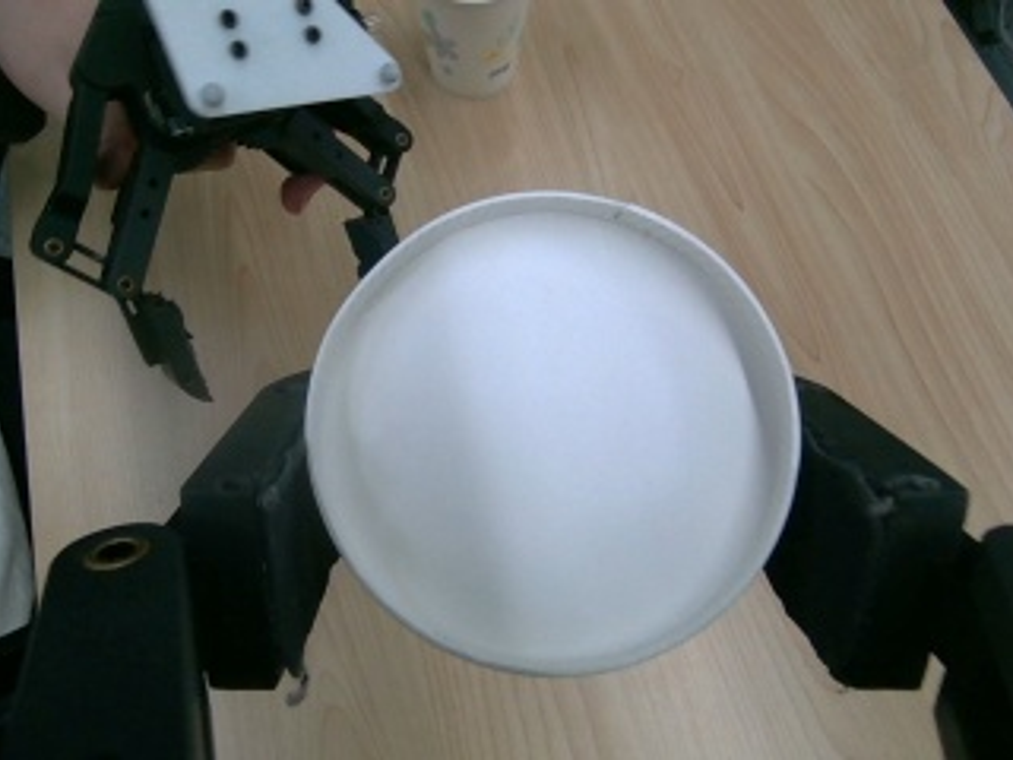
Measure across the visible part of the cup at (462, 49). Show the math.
Actual size ~ 5.0 cm
Opposite edges: (428, 49), (517, 49)
Size in the image = 517 - 428 = 89 px
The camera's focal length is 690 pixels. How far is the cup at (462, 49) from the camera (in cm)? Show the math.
Depth = focal length * actual size / size in the image = 690 * 5.0 / 89 = 38.8 cm
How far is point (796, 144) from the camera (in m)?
0.413
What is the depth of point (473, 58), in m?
0.387
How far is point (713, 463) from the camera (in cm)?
7.8
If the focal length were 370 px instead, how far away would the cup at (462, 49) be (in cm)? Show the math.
Depth = focal length * actual size / size in the image = 370 * 5.0 / 89 = 20.8 cm
